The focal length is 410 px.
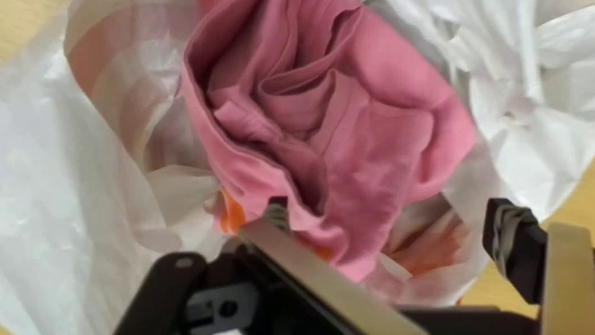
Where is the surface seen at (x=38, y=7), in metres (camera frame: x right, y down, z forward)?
(-0.179, -0.111, 0.289)

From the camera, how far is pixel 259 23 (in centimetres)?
23.3

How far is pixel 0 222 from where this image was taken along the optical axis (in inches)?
7.22

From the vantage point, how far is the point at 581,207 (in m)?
0.319

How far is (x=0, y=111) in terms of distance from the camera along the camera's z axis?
18.6 centimetres

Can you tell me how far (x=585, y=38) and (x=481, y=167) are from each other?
0.320 ft

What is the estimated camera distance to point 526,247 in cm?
13.3

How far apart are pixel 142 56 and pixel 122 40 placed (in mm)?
16

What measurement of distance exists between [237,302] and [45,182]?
0.120 meters

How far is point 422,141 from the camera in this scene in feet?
0.840

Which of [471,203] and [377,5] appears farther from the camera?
[471,203]

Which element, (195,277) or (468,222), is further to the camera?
(468,222)

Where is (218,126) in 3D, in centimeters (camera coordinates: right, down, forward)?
(-4.0, -2.1, 21.2)

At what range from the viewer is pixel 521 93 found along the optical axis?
21.6 cm

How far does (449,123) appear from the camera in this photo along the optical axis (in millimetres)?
256

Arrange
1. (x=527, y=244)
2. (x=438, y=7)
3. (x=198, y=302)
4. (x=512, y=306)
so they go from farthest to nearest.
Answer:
(x=512, y=306), (x=438, y=7), (x=527, y=244), (x=198, y=302)

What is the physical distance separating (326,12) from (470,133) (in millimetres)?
116
